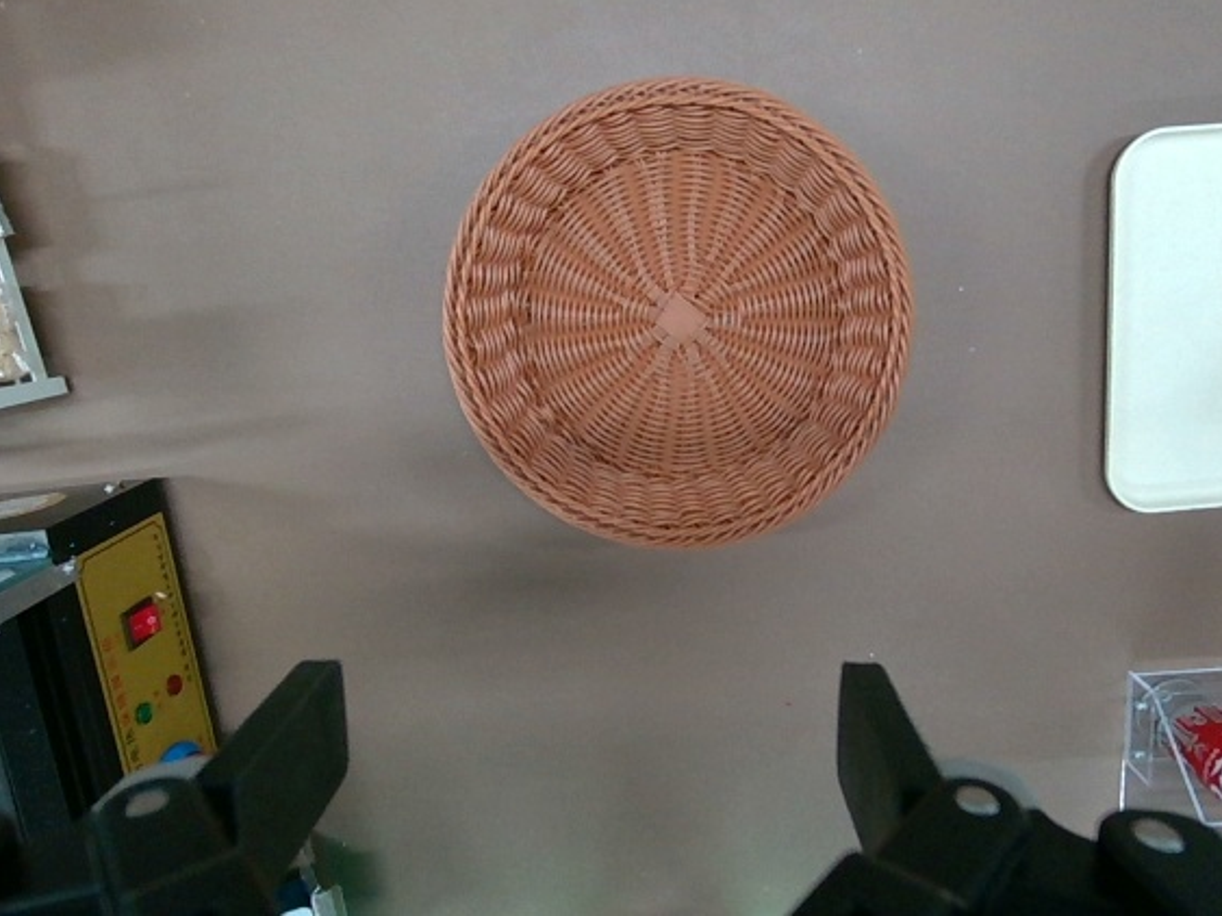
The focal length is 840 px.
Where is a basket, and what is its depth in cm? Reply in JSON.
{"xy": [678, 302], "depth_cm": 56.8}
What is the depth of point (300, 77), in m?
0.549
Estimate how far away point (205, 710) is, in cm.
61.2
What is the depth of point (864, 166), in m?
0.562
